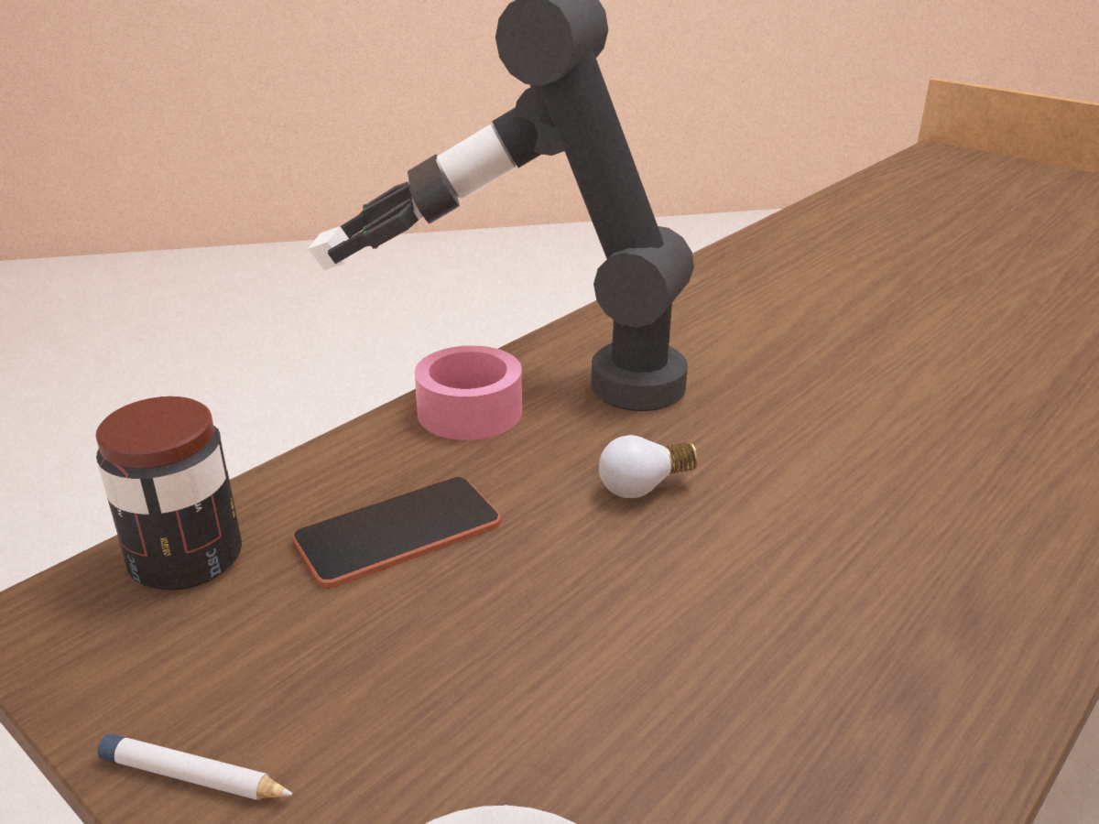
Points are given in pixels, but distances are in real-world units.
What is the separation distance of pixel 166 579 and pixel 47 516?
134.1 centimetres

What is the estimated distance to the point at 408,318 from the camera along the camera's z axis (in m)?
2.653

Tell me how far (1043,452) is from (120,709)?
31.86 inches

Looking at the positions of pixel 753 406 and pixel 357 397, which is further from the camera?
pixel 357 397

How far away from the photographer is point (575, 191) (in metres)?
3.241

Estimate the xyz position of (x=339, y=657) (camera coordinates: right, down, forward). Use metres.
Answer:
(-0.148, 0.173, 0.689)

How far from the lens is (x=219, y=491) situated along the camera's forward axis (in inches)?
28.89

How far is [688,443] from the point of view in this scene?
33.86 inches

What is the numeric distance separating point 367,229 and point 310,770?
2.042 feet

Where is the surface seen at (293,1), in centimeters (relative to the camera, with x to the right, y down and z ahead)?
(-72.7, -116.7, 278.6)

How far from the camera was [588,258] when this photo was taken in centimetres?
302.2

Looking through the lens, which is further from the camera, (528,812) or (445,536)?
(445,536)

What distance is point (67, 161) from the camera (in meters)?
2.882

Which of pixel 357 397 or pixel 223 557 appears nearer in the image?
pixel 223 557

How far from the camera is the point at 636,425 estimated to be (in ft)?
3.142

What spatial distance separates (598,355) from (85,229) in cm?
251.5

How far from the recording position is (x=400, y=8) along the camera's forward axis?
2852mm

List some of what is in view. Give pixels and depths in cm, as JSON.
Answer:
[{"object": "cube", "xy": [326, 244], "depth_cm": 107.8}, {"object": "jar", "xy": [168, 492], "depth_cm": 69.9}]
